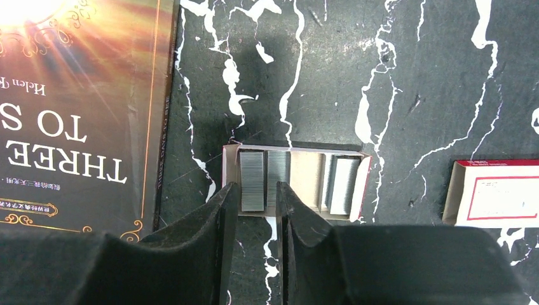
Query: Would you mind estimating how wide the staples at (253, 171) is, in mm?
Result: 13 millimetres
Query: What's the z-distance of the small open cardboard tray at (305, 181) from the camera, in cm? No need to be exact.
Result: 16 centimetres
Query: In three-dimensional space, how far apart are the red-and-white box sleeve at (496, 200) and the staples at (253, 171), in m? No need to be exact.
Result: 0.14 metres
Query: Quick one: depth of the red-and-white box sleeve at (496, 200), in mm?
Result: 154 millimetres
